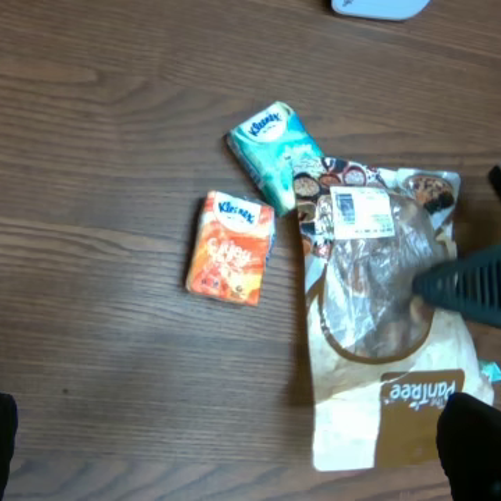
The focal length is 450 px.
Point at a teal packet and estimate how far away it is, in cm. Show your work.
Pixel: (272, 144)
Edge pixels: (252, 176), (310, 137)
Size in the image = √((310 - 252)² + (176 - 137)²) = 70 px
Actual size ≈ 5.4 cm
Distance = focal length · actual size / size in the image = 450 · 5.4 / 70 = 34.7 cm
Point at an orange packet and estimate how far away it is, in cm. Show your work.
Pixel: (235, 234)
Edge pixels: (220, 298), (243, 199)
Size in the image = √((243 - 220)² + (298 - 199)²) = 102 px
Actual size ≈ 7.2 cm
Distance = focal length · actual size / size in the image = 450 · 7.2 / 102 = 31.8 cm
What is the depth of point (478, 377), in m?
0.328
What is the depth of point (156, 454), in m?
0.318
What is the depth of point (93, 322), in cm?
31.9
